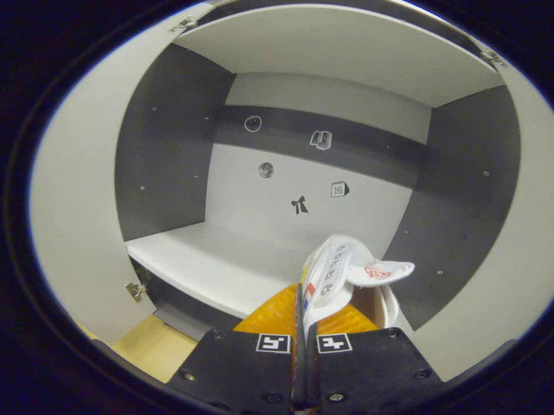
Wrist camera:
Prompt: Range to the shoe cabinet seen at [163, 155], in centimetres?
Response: 28.8

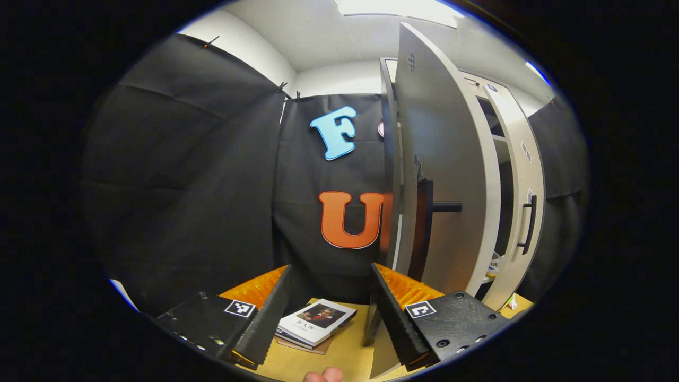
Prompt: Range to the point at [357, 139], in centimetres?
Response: 81.8

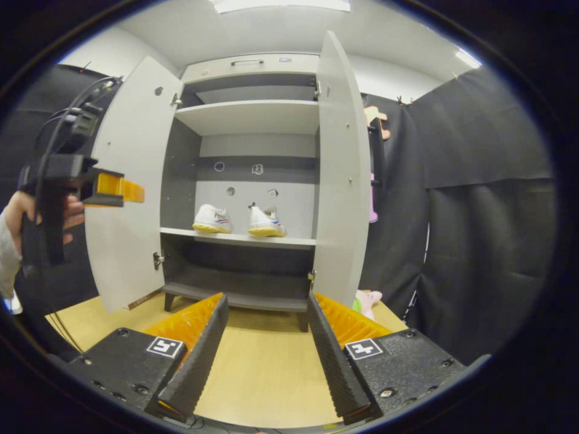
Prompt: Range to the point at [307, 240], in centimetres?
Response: 46.2

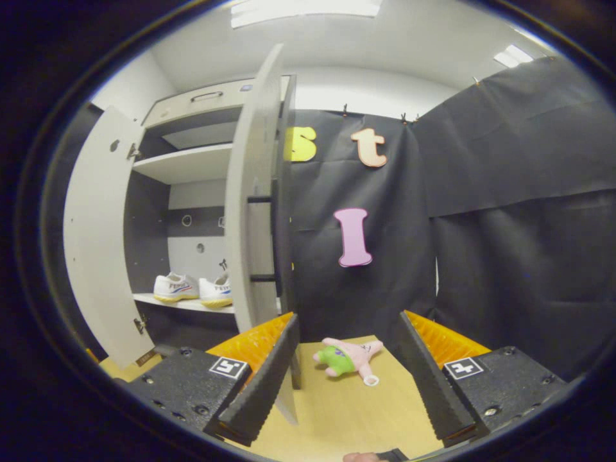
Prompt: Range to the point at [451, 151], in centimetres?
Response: 73.5

